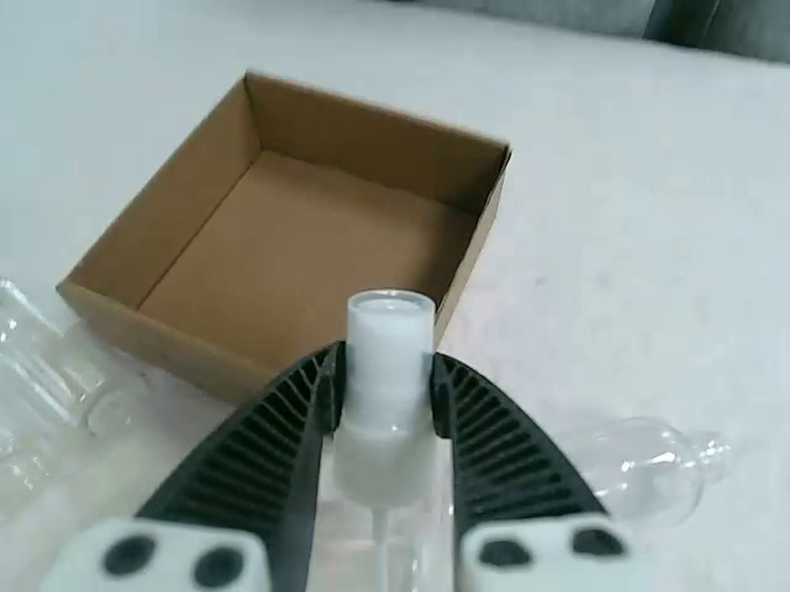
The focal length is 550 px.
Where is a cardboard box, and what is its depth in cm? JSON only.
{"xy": [305, 197], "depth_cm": 35.8}
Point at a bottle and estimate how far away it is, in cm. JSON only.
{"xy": [648, 469], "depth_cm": 25.7}
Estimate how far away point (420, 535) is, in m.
0.241
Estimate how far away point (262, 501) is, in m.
0.088
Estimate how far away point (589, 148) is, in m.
0.390
